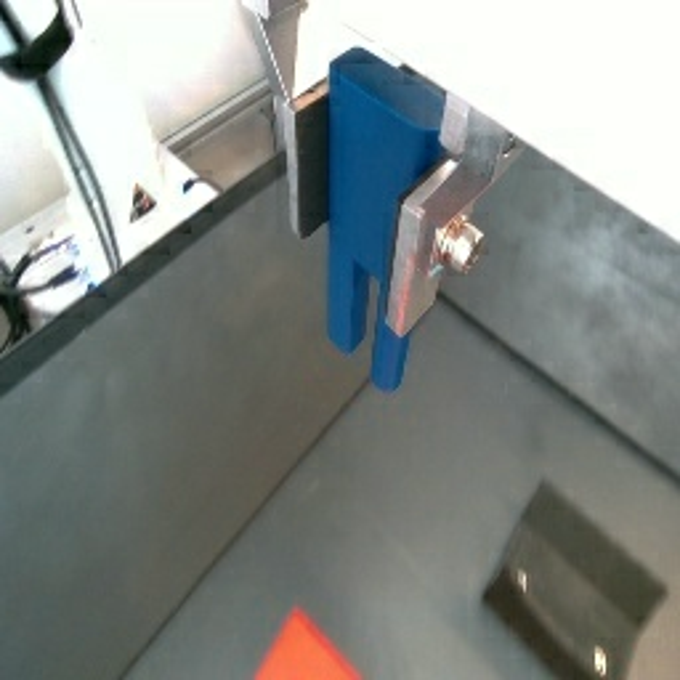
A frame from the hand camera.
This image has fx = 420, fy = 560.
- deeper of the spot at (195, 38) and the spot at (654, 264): The spot at (195, 38)
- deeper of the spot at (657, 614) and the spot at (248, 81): The spot at (248, 81)
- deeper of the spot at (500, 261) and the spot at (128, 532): The spot at (500, 261)
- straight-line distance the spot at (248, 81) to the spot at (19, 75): 64 cm
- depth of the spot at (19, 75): 38 cm
